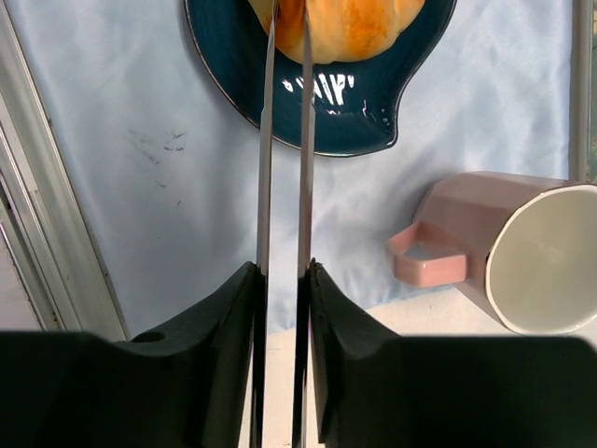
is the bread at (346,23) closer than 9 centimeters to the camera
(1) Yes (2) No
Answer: (2) No
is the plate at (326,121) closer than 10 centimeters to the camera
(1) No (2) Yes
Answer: (1) No
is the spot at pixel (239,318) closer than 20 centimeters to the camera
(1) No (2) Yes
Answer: (2) Yes
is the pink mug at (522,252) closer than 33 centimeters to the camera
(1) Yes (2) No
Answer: (1) Yes
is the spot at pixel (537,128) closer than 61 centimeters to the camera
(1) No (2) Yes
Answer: (2) Yes
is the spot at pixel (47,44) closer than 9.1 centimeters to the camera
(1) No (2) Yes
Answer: (1) No
